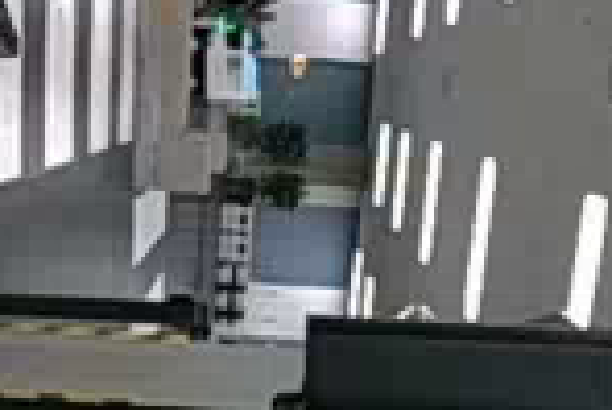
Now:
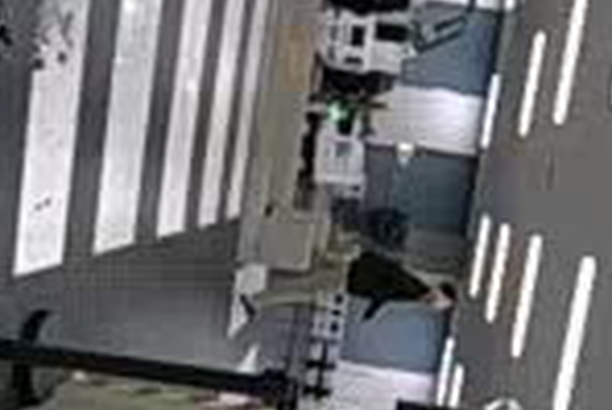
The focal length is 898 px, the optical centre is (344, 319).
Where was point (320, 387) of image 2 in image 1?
[232, 309]
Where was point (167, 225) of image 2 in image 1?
[55, 155]
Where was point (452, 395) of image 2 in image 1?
[365, 306]
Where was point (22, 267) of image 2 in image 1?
out of view
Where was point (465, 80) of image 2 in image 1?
out of view
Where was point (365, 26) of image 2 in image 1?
out of view
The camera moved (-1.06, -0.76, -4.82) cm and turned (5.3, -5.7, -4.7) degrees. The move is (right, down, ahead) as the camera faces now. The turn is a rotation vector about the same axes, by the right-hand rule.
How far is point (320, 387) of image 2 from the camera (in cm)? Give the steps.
In image 1: (232, 309)
Lens distortion: small
Without the rotation = (232, 309) rotated by (-5.3, 5.7, 4.7) degrees = (319, 387)
Parallax in x = 319 - 320 = -1 px, too small to triangulate
Estimated depth ~ 1145.0 cm
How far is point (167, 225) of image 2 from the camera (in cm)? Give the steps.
In image 1: (55, 155)
Lens distortion: small
Without the rotation = (55, 155) rotated by (-5.3, 5.7, 4.7) degrees = (164, 224)
Parallax in x = 164 - 167 = -3 px, too small to triangulate
Estimated depth ~ 459.7 cm
